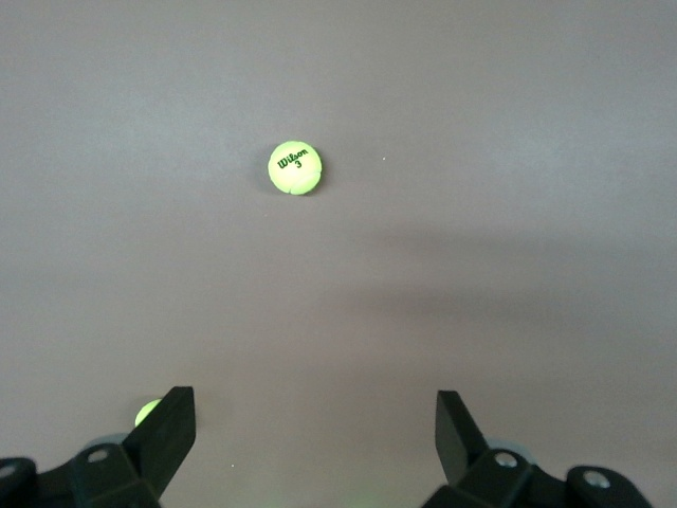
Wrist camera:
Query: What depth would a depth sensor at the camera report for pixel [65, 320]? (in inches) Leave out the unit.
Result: 23.5
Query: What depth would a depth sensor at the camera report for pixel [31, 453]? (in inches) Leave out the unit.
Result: 24.9
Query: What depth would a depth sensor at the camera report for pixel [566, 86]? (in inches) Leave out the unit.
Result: 22.2
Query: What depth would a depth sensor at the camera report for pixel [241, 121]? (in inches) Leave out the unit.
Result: 21.9
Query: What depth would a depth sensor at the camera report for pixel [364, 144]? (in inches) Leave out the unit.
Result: 22.3
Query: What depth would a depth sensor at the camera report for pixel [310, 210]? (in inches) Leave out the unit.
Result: 22.9
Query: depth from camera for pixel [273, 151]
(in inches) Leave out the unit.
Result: 20.7
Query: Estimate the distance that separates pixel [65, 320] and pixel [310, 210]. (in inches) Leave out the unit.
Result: 15.6
